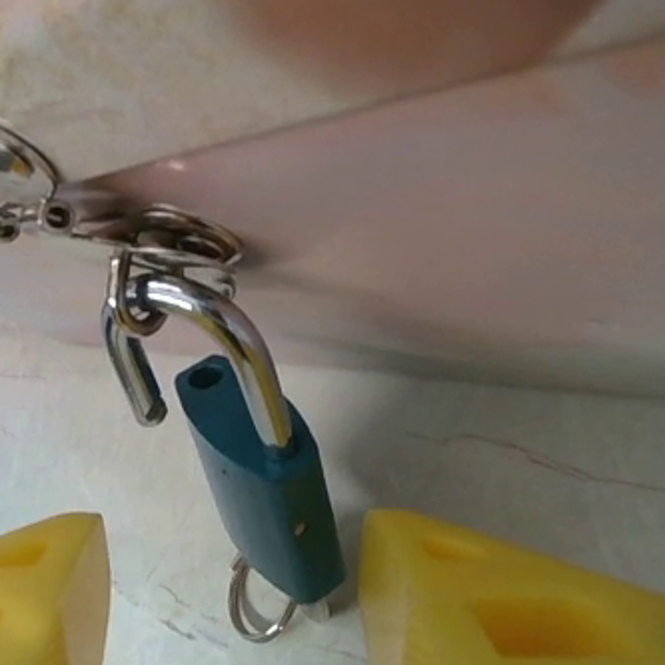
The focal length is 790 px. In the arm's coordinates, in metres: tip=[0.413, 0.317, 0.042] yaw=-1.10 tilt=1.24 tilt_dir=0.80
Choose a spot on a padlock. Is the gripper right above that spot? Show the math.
Padlock: at (260, 472)
Spot straight below the gripper: (266, 560)
Gap right in the image ≈ 0.009 m
Gap up in the image ≈ 0.007 m
Image right, in the arm's axes = (cos(yaw), sin(yaw)) = (cos(-1.10), sin(-1.10)) = (0.454, -0.891)
Image up, in the arm's axes = (-sin(yaw), cos(yaw)) = (0.891, 0.454)
Move = gap right × image right + gap up × image up = 0.009 × (0.454, -0.891) + 0.007 × (0.891, 0.454) = (0.010, -0.005) m
Target = tip + move = (0.413, 0.317) + (0.010, -0.005) = (0.423, 0.312) m
Length of the move = √(0.010² + (-0.005)²) = 0.011 m
Lined up (within 0.02 m)? 0.011 < 0.02, so yes
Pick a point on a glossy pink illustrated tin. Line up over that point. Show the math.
Glossy pink illustrated tin: at (490, 172)
Spot straight below the gripper: (266, 560)
Gap right in the image ≈ 0.050 m
Gap up in the image ≈ 0.012 m
Image right, in the arm's axes = (cos(yaw), sin(yaw)) = (cos(-1.10), sin(-1.10)) = (0.454, -0.891)
Image up, in the arm's axes = (-sin(yaw), cos(yaw)) = (0.891, 0.454)
Move = gap right × image right + gap up × image up = 0.050 × (0.454, -0.891) + 0.012 × (0.891, 0.454) = (0.033, -0.039) m
Target = tip + move = (0.413, 0.317) + (0.033, -0.039) = (0.446, 0.278) m
Length of the move = √(0.033² + (-0.039)²) = 0.051 m
Already lined up (within 0.02 m)? 0.051 ≥ 0.02, so no
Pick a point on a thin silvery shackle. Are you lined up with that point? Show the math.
Thin silvery shackle: at (234, 332)
Spot straight below the gripper: (266, 560)
Gap right in the image ≈ 0.018 m (measured parallel to the ground, though from here the point appears left of the landing spot)
Gap up in the image ≈ 0.015 m
Image right, in the arm's axes = (cos(yaw), sin(yaw)) = (cos(-1.10), sin(-1.10)) = (0.454, -0.891)
Image up, in the arm's axes = (-sin(yaw), cos(yaw)) = (0.891, 0.454)
Move = gap right × image right + gap up × image up = 0.018 × (0.454, -0.891) + 0.015 × (0.891, 0.454) = (0.022, -0.009) m
Target = tip + move = (0.413, 0.317) + (0.022, -0.009) = (0.435, 0.308) m
Length of the move = √(0.022² + (-0.009)²) = 0.024 m
Lined up (within 0.02 m)? 0.024 ≥ 0.02, so no
